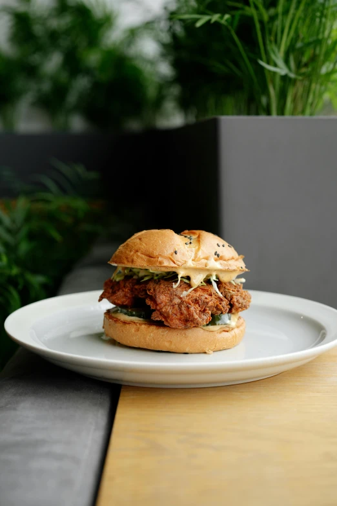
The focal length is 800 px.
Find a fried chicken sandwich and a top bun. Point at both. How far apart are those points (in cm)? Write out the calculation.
Fried chicken sandwich: at (176, 293), depth ≈ 63.2 cm
Top bun: at (178, 251), depth ≈ 64.0 cm
Difference in the image plane ≈ 3.3 cm
Depth difference = 64.0 - 63.2 = 0.8 cm
Distance = √(difference in the image plane² + depth difference²) = √(3.3² + 0.8²) = 3.4 cm
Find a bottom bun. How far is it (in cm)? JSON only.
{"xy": [172, 337], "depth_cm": 62.7}
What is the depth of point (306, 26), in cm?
81.6
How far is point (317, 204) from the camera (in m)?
0.83
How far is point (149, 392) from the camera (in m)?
0.58
